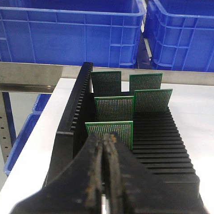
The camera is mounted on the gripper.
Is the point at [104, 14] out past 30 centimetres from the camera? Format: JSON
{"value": true}
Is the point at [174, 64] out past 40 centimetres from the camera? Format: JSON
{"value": true}
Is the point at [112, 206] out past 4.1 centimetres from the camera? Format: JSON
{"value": true}
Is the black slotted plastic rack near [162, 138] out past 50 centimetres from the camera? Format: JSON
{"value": false}
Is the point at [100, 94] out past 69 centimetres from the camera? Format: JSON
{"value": false}
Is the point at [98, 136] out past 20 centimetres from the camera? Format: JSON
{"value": false}
